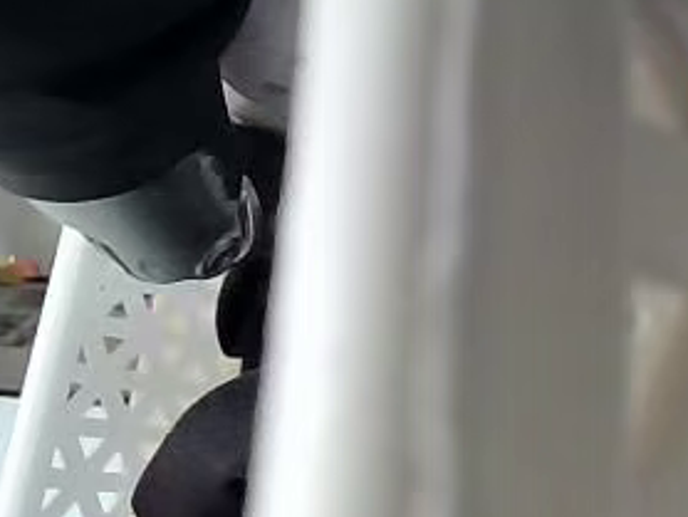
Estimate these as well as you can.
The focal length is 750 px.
Prompt: Find the distance between the basket at 85,471 and pixel 300,285.
Response: 6.8 inches.

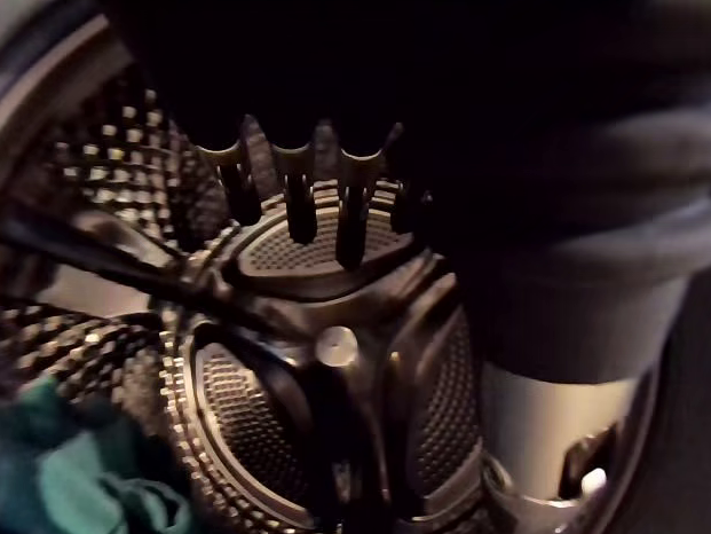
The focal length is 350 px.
Prompt: Find the distance between pixel 99,157 and pixel 9,114.
Response: 2.6 inches.

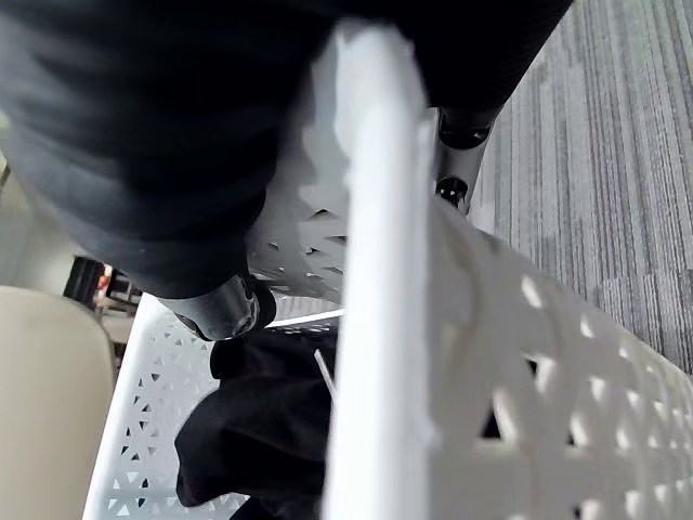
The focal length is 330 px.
Prompt: Find the distance between pixel 373,242 and pixel 360,239.
Response: 0.1 inches.

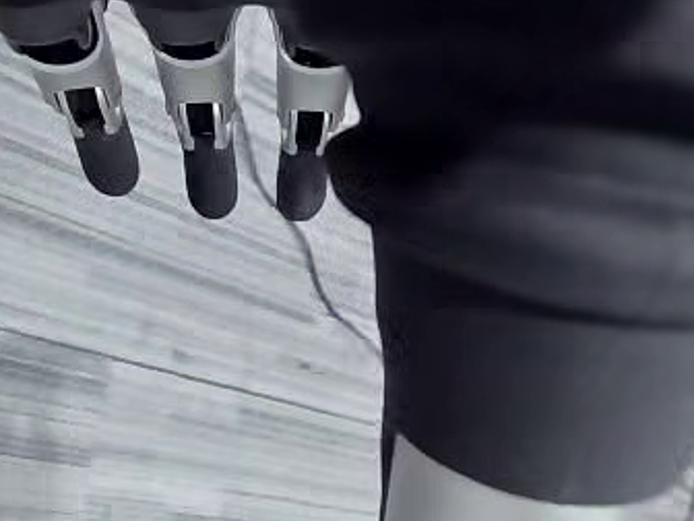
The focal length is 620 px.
Prompt: Find the distance between pixel 131,356 and pixel 469,364.
Response: 24.4 inches.

